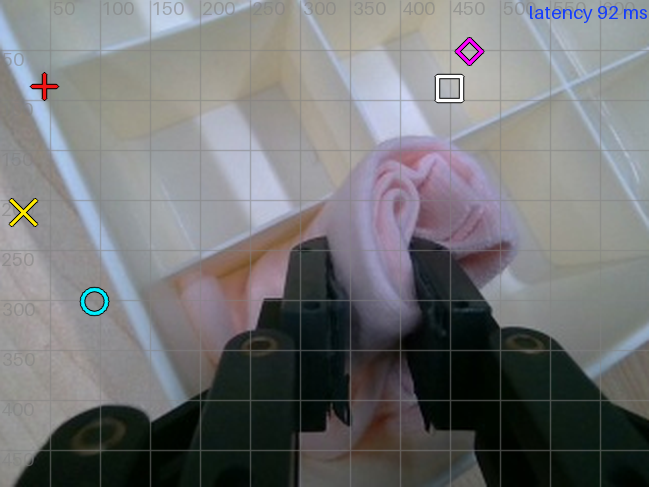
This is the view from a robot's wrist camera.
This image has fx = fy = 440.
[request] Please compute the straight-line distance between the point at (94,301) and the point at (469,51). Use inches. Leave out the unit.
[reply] 6.2
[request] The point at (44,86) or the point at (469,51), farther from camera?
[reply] point at (469,51)
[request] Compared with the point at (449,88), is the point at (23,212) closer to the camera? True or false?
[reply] True.
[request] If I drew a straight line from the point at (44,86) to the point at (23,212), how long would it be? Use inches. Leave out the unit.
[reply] 3.3
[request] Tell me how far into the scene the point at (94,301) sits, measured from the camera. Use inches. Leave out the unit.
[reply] 5.7
